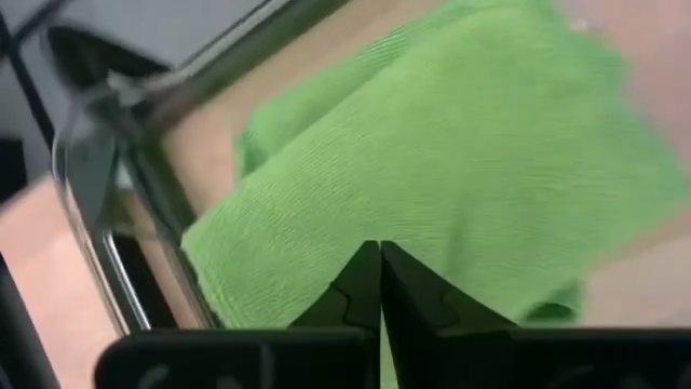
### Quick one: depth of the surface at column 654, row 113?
Approx. 17.6 cm

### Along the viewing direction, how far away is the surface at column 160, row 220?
Approx. 23.7 cm

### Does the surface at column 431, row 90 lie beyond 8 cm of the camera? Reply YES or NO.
YES

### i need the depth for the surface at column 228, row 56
Approx. 22.4 cm

